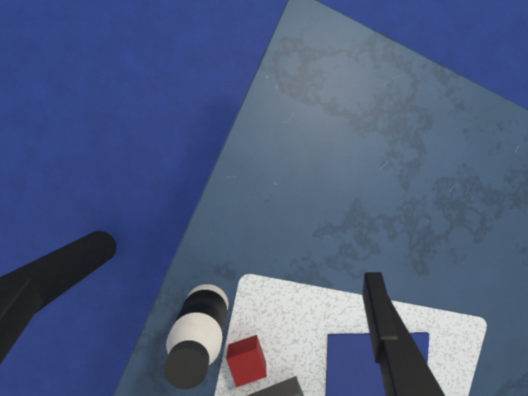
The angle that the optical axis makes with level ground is 84 degrees.
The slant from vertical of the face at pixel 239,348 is 0 degrees.
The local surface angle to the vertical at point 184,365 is 90 degrees.
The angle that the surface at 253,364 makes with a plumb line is 90 degrees.
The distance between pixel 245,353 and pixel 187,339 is 97 mm.
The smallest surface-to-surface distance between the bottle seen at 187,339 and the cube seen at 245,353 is 25 mm.
